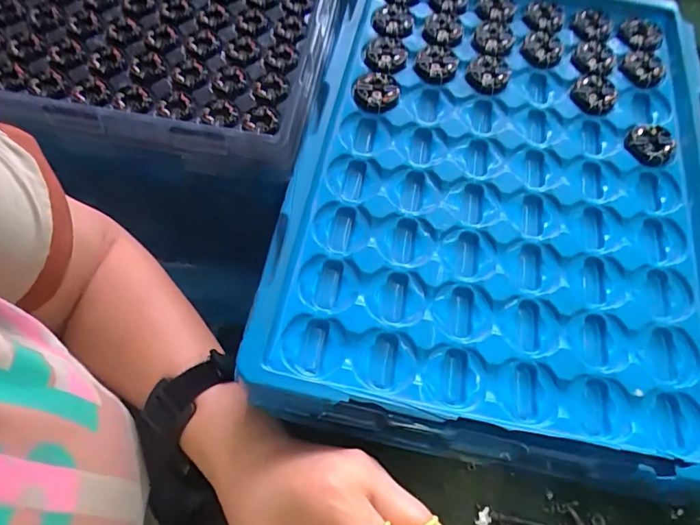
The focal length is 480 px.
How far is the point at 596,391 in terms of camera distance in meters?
0.272

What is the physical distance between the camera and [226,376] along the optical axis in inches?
11.68

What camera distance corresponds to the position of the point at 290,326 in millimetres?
272

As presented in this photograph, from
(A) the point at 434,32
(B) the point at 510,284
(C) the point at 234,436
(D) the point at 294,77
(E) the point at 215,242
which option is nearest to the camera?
(C) the point at 234,436

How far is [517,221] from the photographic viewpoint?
315 millimetres

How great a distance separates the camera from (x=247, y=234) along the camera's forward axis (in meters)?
0.545

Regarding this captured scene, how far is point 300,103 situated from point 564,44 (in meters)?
0.241

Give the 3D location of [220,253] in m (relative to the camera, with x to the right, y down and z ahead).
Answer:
(-0.159, -0.011, 0.588)

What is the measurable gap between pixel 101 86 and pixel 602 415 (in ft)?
1.558

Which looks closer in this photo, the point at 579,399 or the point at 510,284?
the point at 579,399

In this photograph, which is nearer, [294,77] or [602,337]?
[602,337]

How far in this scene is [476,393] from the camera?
0.869 ft

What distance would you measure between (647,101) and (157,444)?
1.410 ft

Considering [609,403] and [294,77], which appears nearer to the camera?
[609,403]

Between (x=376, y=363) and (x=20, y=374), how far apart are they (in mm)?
174

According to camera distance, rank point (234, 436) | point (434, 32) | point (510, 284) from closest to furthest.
1. point (234, 436)
2. point (510, 284)
3. point (434, 32)

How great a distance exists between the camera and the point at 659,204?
33.0 centimetres

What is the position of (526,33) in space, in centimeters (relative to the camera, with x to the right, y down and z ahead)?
(14.7, -19.1, 40.1)

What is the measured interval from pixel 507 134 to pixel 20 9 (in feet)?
1.599

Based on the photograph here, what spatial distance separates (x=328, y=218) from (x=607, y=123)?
0.228 metres

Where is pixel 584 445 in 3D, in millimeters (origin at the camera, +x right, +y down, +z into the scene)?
(121, 94, 248)

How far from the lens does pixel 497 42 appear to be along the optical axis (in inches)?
15.68

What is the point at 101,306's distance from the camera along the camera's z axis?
328 mm
